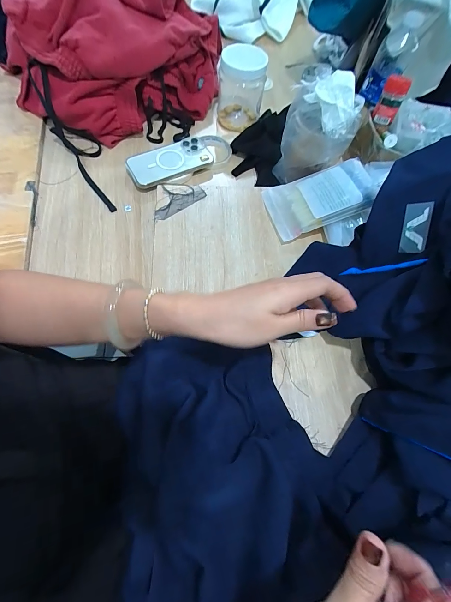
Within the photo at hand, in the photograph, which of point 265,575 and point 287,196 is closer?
point 265,575

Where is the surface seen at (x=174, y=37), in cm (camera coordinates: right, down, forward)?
(-9.9, -50.8, 53.8)

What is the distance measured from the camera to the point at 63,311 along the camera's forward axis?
0.269m

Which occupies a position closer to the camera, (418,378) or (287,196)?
(418,378)

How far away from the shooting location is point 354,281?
1.213 ft

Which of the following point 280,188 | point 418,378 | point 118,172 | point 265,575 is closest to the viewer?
point 265,575

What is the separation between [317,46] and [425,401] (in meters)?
0.948

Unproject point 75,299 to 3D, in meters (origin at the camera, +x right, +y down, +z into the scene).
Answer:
(-0.144, -0.002, 0.267)

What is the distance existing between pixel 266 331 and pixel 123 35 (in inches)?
23.96

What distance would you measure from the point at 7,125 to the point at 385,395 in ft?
2.709

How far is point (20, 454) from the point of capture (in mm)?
282

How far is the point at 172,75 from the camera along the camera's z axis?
0.583 meters

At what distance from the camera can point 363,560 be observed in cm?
17.4

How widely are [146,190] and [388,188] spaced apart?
409 mm

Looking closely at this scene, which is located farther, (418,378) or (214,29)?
(214,29)

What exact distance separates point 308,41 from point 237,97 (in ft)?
1.180

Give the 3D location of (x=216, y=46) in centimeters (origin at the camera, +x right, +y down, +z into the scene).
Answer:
(-2.0, -56.1, 61.7)

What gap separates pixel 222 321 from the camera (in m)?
0.236

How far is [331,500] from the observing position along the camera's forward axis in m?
0.296

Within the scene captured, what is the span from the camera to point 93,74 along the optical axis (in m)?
0.521

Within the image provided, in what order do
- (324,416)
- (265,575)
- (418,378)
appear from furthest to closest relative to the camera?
1. (324,416)
2. (418,378)
3. (265,575)

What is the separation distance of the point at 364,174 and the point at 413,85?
0.355 meters

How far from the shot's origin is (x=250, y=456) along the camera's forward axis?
11.17 inches
